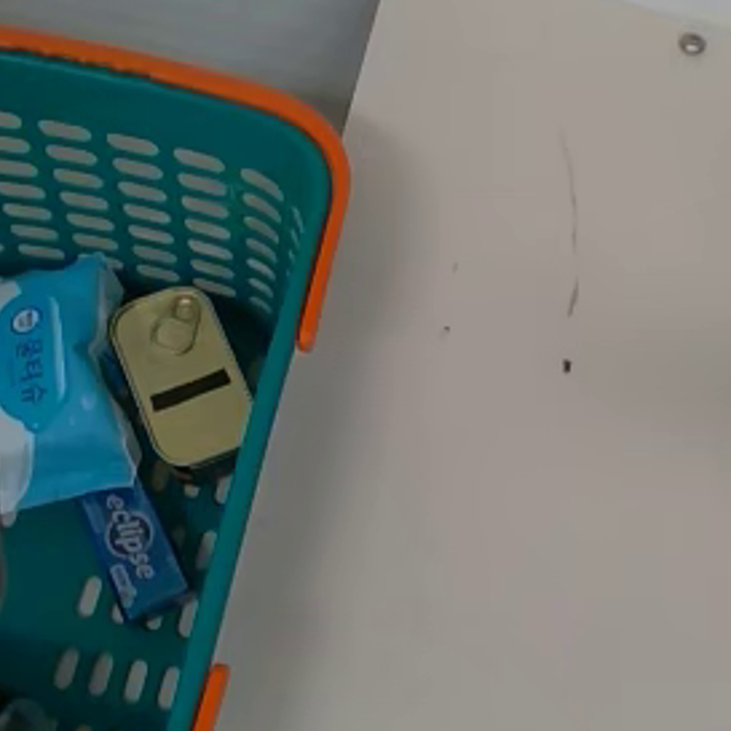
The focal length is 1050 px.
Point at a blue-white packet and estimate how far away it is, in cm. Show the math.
Location: (41, 411)
Endpoints: (31, 272), (56, 498)
Span in pixels = √((56 - 31)² + (498 - 272)²) = 227 px
Actual span ≈ 12.6 cm
Distance from the camera = focal length · actual span / span in pixels = 1050 · 12.6 / 227 = 58.3 cm
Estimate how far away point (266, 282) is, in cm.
57.8
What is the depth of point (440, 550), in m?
0.446
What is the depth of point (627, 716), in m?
0.427
